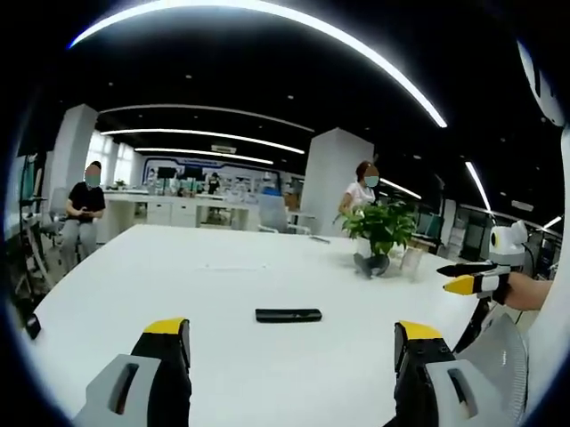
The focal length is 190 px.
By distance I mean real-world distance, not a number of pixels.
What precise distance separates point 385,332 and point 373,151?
11.869ft

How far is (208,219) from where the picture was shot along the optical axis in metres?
4.00

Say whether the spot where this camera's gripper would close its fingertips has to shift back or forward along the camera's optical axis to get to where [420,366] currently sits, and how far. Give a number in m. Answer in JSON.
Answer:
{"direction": "back", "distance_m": 0.074}

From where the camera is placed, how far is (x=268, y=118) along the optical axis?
313.3 cm

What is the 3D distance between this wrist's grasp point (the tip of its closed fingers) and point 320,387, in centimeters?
21.3

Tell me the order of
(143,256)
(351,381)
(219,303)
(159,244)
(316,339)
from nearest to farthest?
(351,381), (316,339), (219,303), (143,256), (159,244)

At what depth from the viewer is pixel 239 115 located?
118.45 inches

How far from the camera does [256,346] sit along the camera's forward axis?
0.932 ft

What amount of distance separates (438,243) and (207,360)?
7.030 feet

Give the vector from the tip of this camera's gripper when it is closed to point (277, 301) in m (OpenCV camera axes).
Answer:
(-0.040, 0.134, 0.328)

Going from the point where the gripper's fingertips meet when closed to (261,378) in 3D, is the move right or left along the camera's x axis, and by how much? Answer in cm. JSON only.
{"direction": "left", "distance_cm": 4.7}

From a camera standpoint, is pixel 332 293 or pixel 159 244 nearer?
pixel 332 293

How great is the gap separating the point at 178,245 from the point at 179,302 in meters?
0.41

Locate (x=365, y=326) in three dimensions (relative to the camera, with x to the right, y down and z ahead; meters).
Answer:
(0.169, 0.231, 0.381)

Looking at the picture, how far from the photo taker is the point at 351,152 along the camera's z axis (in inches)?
121.22

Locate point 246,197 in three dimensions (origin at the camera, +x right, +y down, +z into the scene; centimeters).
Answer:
(-76.1, -48.8, 290.3)

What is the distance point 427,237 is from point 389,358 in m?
1.74

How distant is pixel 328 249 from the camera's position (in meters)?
1.04

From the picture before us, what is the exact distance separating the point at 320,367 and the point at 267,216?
1.84 m

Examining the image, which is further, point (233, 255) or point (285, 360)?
point (233, 255)

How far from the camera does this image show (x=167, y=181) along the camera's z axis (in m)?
3.87

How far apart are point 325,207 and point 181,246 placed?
269.5 centimetres

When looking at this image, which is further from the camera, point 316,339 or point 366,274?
point 366,274

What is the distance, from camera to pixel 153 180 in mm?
3640

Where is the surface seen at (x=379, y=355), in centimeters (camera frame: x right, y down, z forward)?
(16.9, 25.0, 28.1)

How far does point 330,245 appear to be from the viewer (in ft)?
3.69

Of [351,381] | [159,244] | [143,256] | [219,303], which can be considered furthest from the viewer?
[159,244]
